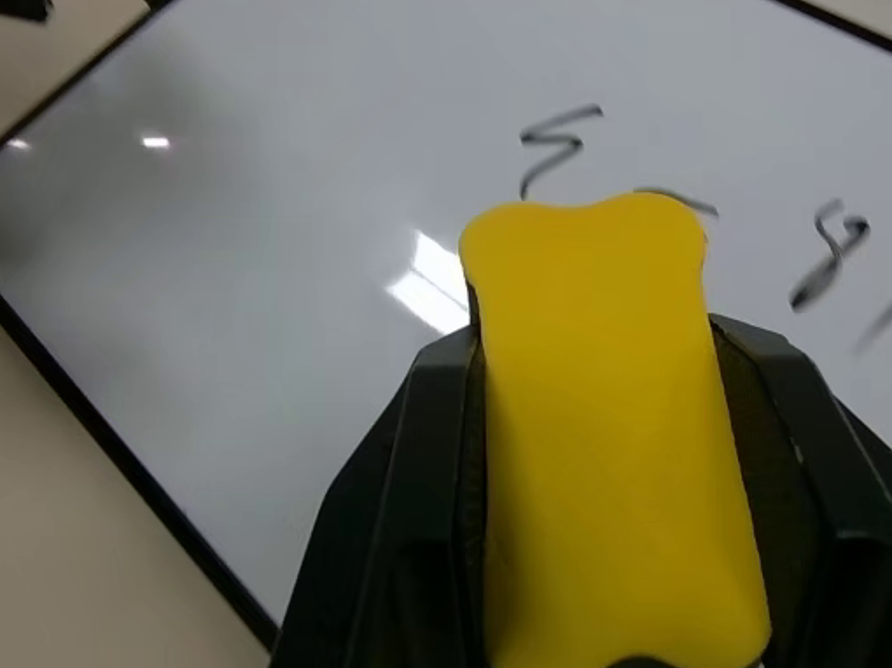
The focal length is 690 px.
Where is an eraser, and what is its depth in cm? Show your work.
Pixel: (606, 424)
Opposite edges: (600, 202), (629, 659)
Span in the image = sqrt((629 - 600)**2 + (659 - 202)**2) = 458 px
Physical span ~ 6.0 cm
Depth = focal length * physical span / span in the image = 690 * 6.0 / 458 = 9.0 cm
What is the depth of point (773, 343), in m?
0.09
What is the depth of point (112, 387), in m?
0.17
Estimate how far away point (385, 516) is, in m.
0.06
